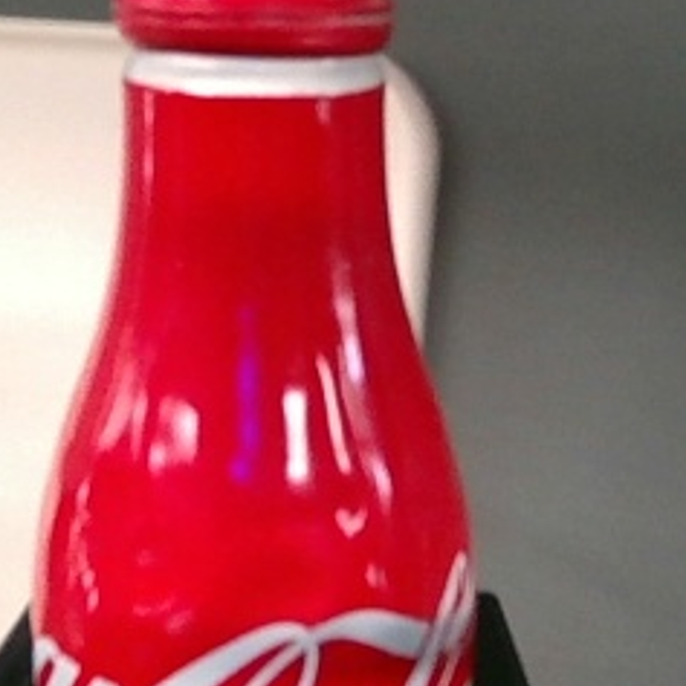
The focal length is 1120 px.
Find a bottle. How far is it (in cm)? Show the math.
Position in the image: (253, 609)
Endpoints: (73, 403), (435, 403)
Size in the image = 435 - 73 = 362 px
Actual size ~ 4.0 cm
Distance = focal length * actual size / size in the image = 1120 * 4.0 / 362 = 12.4 cm
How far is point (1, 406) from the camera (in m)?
0.350
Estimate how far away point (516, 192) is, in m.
0.325
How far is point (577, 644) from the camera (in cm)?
32.5
